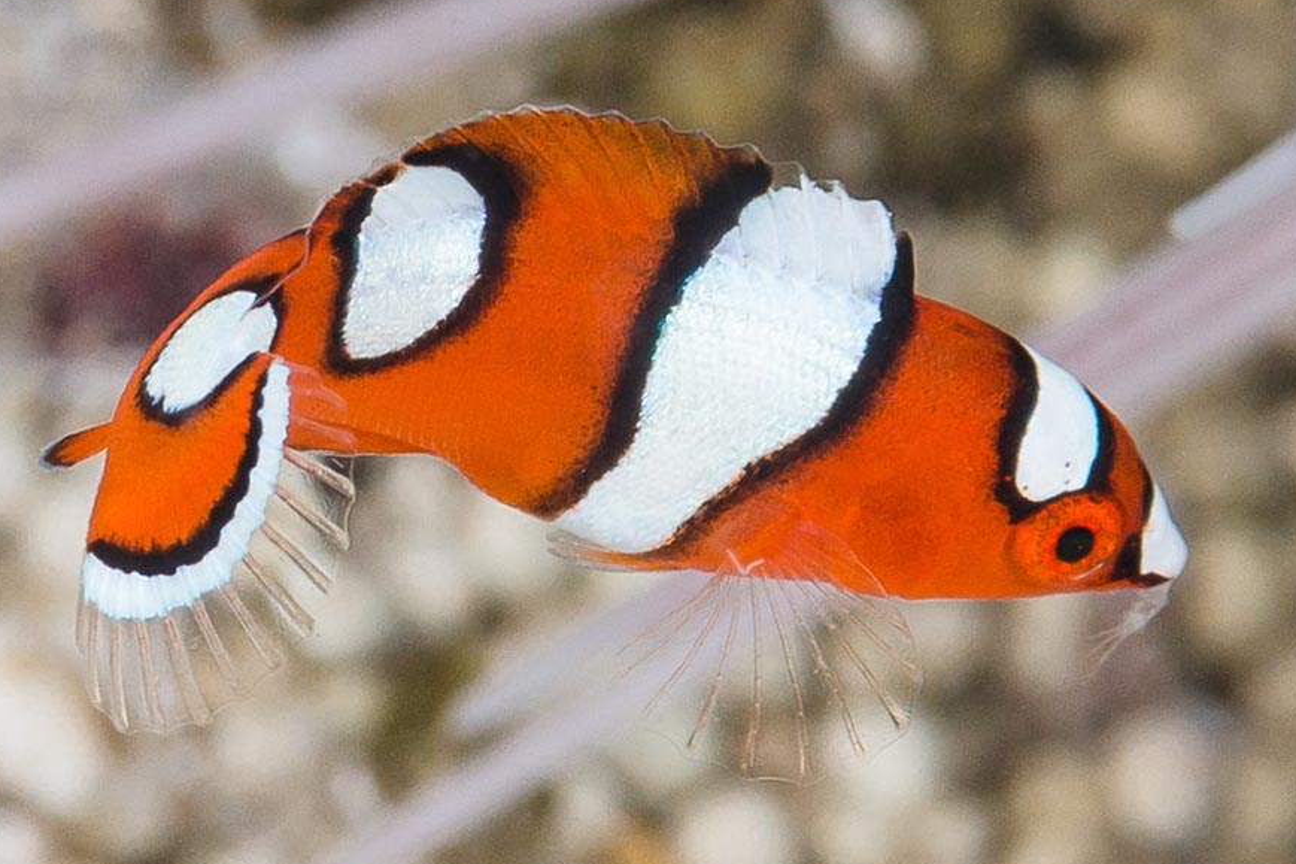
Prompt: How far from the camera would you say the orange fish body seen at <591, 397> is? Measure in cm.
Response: 6.6 cm

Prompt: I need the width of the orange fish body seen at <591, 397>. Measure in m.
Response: 0.014 m

